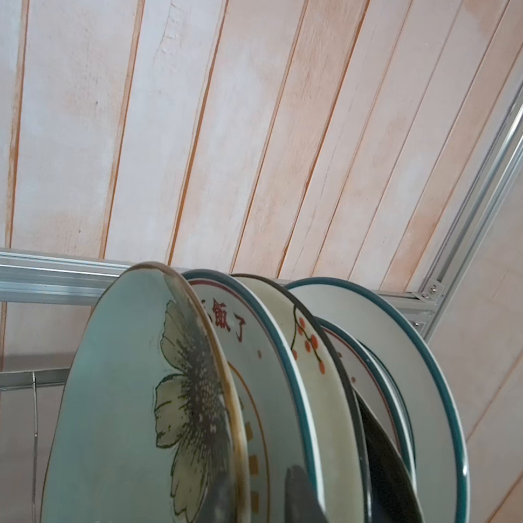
Projected onto the approach axis, the distance from the fingertips to the plate at [148, 435] comes to 50 mm.
To reach the plate at [148, 435], the hand has to go left.
